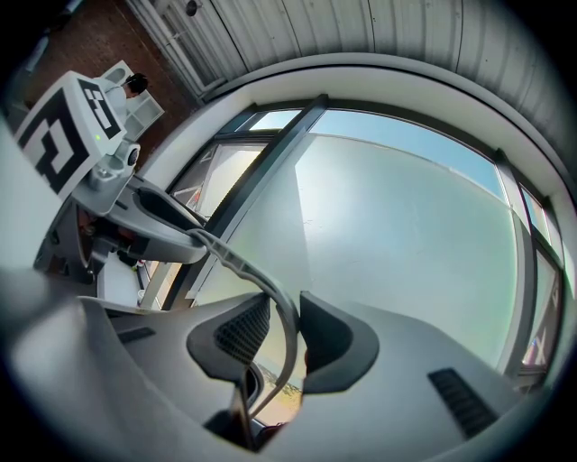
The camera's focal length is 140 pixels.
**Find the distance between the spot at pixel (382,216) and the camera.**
I'd estimate 49.4cm.

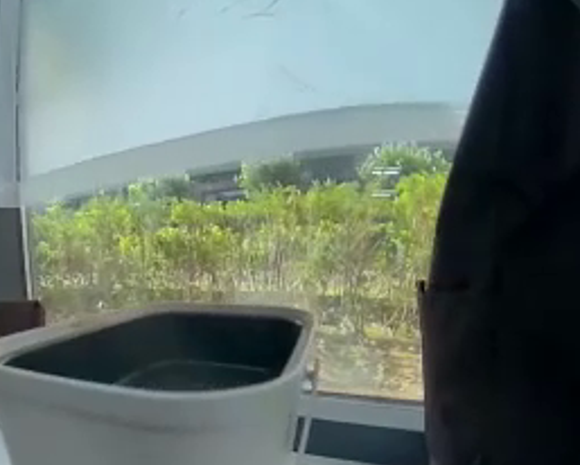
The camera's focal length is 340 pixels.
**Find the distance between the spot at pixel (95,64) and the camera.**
I'd estimate 50.9cm.

